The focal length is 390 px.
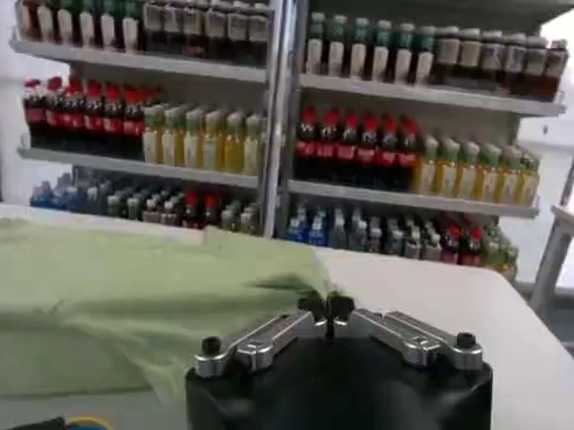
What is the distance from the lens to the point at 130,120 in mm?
1408

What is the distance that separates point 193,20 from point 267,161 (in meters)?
0.54

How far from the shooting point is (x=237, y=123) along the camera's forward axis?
4.523 feet

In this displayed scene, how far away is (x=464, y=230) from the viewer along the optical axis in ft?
4.56

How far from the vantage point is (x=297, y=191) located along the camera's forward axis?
1.36 meters

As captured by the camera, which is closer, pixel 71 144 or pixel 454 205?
pixel 454 205

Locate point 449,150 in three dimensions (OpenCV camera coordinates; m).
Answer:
(0.556, -0.221, 1.288)

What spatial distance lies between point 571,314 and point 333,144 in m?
1.79

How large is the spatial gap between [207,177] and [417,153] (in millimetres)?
747

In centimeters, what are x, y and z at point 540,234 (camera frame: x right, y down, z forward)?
(124.6, 9.4, 180.0)

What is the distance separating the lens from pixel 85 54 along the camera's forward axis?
1.36m

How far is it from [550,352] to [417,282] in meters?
0.20

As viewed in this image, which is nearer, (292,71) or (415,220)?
(292,71)

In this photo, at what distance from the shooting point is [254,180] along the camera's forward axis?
54.32 inches

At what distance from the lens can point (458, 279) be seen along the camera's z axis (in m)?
0.60

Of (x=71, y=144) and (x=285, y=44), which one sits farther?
(x=71, y=144)

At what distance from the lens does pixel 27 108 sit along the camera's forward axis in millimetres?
1437

